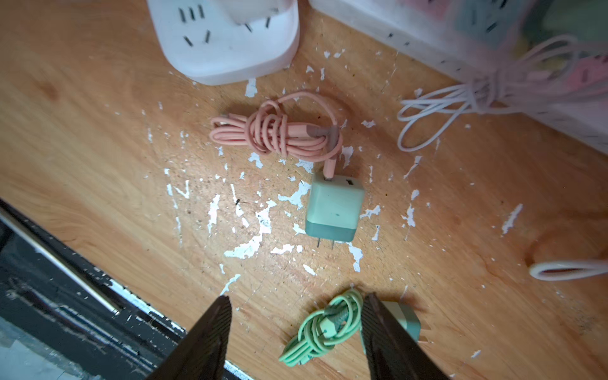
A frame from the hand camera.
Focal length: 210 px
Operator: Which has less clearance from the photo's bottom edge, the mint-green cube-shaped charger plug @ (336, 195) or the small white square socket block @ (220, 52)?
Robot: the mint-green cube-shaped charger plug
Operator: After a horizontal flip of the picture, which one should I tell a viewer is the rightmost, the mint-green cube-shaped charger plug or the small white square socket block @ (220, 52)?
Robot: the small white square socket block
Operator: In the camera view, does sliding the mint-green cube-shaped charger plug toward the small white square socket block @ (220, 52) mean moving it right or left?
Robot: left
